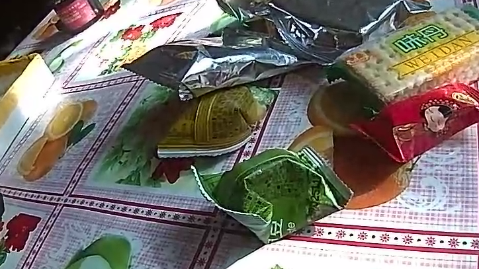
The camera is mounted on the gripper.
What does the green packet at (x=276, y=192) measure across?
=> Approx. 3.7 cm
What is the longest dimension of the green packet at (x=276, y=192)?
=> Approx. 5.2 cm
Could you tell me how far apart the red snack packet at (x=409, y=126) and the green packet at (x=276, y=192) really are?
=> Approx. 6.4 cm
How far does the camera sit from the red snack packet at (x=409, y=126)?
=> Approx. 17.0 cm
